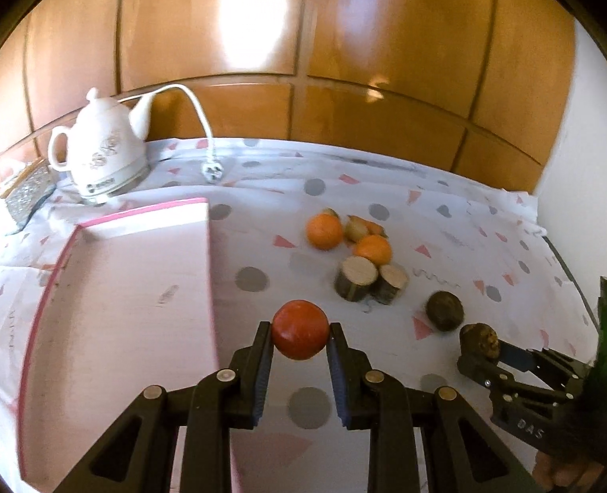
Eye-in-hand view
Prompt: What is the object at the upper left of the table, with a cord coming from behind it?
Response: A white kettle

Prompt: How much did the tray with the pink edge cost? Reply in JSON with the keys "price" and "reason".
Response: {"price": null, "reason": "The photo doesn't show what the tray cost, so I can't tell."}

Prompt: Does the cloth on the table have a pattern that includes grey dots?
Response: Yes, it does.

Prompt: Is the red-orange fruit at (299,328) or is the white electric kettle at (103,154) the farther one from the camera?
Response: The white electric kettle lies farther out.

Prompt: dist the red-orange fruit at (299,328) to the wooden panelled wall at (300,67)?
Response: Estimated: 44.6 centimeters.

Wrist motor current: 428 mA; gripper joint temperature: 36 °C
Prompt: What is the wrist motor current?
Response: 428 mA

